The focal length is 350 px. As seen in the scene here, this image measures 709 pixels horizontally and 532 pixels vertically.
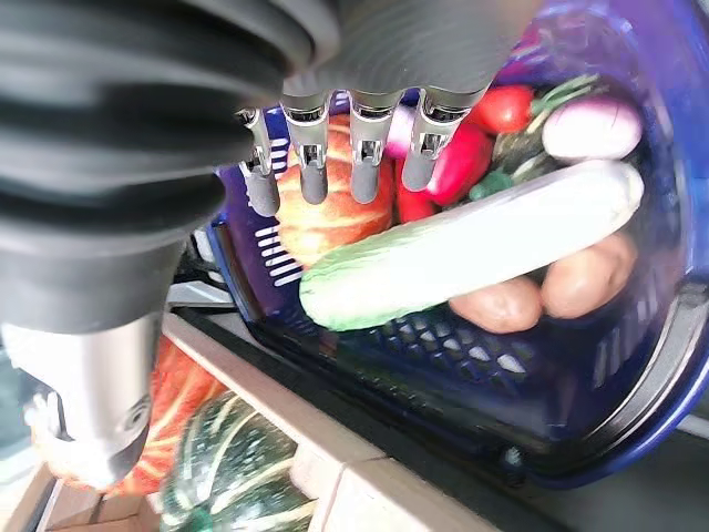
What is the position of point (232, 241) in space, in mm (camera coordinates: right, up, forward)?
(-149, 60, 500)

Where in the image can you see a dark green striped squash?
(239,459)

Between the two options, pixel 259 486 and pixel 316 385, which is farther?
pixel 316 385

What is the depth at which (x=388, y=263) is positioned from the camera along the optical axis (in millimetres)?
358

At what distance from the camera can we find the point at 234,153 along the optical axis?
2.41 inches

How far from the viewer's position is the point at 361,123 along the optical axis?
0.144 m

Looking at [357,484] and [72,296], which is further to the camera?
[357,484]

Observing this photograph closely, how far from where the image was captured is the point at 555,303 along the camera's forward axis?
35.1 cm

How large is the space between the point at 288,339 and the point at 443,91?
42.1 centimetres

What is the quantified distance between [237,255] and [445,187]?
29.7cm

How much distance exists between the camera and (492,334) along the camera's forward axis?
405 mm

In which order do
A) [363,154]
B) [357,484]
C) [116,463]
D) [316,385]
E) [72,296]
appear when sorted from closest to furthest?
[72,296] → [116,463] → [363,154] → [357,484] → [316,385]

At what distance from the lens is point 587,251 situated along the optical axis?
31.8cm

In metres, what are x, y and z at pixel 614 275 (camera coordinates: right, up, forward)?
(0.248, 0.007, 0.315)

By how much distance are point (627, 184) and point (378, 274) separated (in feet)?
0.721

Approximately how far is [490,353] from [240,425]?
27.6 centimetres

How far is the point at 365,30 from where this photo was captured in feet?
0.218

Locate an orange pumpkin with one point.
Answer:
[184,406]

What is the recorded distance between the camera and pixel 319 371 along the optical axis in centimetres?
42.0
